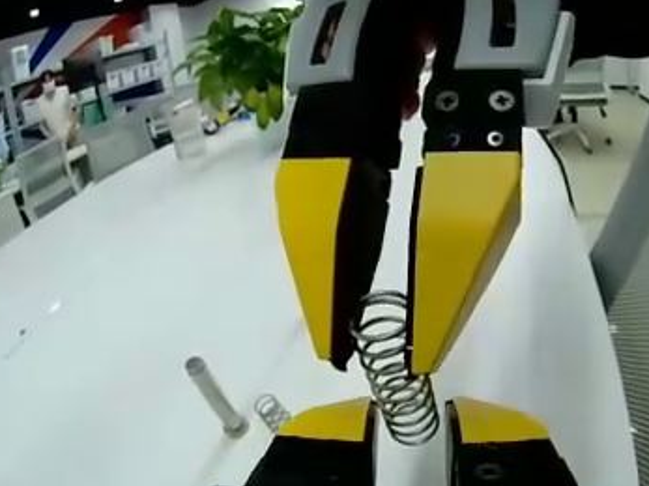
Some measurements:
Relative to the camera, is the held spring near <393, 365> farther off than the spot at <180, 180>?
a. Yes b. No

b.

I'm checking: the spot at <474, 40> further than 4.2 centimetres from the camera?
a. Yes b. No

a.

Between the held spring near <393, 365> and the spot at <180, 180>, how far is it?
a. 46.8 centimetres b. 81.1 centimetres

b.

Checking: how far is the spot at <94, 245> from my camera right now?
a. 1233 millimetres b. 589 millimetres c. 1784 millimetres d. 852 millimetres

b.

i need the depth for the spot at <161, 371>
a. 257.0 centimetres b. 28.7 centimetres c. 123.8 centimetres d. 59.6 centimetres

b.

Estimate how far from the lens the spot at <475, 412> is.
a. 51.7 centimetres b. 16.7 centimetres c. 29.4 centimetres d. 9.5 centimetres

d.

